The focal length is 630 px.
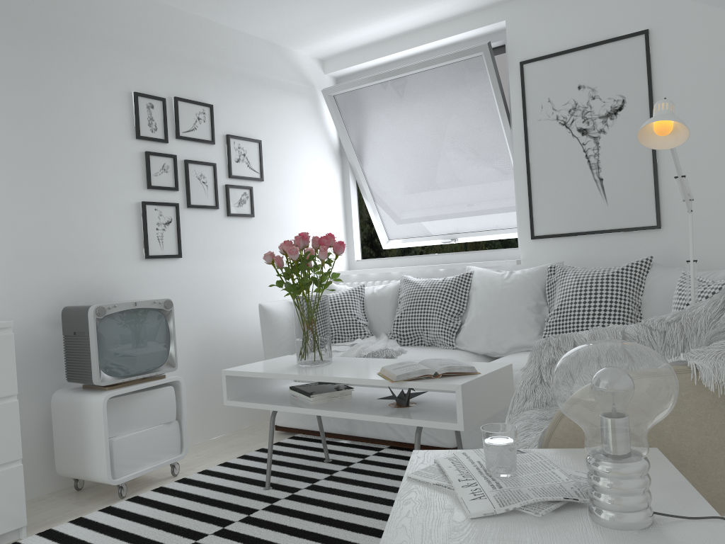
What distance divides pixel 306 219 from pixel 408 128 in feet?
3.12

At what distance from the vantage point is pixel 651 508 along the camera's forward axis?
0.96 meters

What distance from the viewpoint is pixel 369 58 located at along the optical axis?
14.5 feet

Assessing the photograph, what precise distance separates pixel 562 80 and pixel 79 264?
2.81 meters

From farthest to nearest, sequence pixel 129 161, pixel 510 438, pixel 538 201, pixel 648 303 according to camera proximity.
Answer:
1. pixel 538 201
2. pixel 129 161
3. pixel 648 303
4. pixel 510 438

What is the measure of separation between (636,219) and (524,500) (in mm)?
2794

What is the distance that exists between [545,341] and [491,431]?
93 centimetres

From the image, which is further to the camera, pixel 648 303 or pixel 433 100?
pixel 433 100

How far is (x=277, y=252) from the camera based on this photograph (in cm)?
417

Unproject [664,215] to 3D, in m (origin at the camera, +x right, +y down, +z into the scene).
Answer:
(1.62, -0.30, 3.37)

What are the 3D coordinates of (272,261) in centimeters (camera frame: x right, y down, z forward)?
(-40, -5, 282)

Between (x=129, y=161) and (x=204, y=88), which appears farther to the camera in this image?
(x=204, y=88)

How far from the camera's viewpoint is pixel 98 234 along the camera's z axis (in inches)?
123

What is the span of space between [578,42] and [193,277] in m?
2.58

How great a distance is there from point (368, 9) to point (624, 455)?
3.43 metres

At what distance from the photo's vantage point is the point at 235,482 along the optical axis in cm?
285

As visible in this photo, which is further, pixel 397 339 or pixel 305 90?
pixel 305 90

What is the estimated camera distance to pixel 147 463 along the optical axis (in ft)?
9.31

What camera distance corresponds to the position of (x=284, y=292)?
420cm

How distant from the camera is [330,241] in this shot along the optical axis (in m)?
2.86

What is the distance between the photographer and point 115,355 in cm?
275

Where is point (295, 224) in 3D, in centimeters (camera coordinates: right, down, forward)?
(-46, -33, 432)

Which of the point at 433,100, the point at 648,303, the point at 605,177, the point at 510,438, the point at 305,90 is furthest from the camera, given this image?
the point at 305,90
